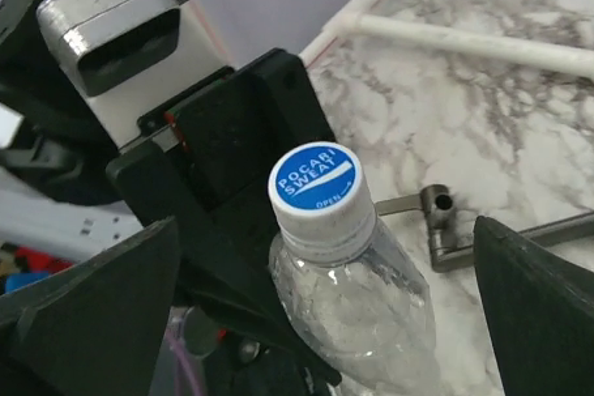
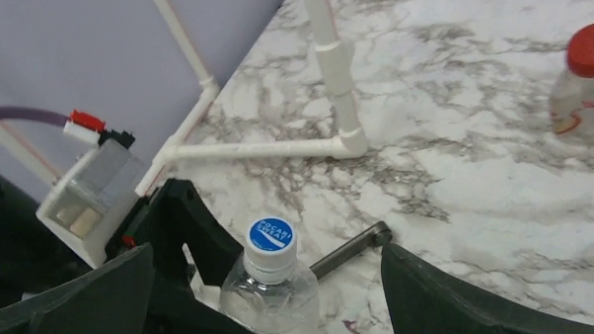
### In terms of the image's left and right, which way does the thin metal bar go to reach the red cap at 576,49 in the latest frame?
Right.

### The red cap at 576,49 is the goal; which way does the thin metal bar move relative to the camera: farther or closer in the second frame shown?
Closer.

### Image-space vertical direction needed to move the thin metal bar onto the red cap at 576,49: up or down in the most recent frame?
Up.

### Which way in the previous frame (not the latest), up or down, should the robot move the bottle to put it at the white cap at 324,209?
Up.

